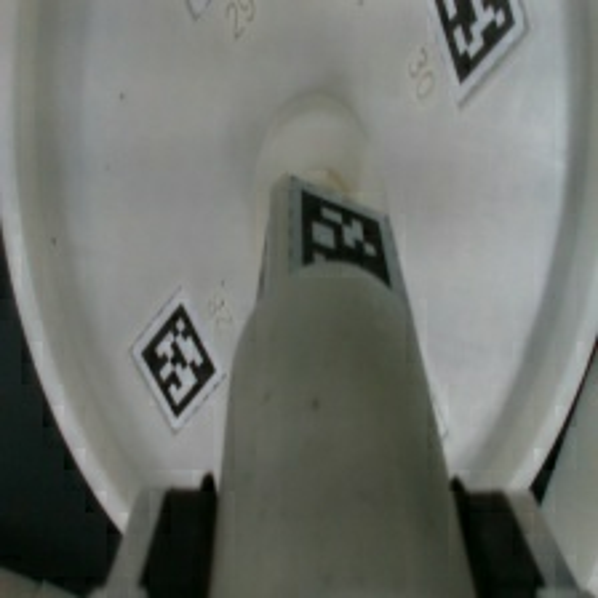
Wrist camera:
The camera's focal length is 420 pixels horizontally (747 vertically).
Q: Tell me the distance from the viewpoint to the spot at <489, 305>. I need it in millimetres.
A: about 162 millimetres
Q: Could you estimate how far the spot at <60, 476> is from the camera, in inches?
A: about 6.9 inches
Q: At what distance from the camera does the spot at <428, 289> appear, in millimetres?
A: about 160 millimetres
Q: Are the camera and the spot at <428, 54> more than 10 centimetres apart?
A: yes
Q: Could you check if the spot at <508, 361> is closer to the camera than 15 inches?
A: yes
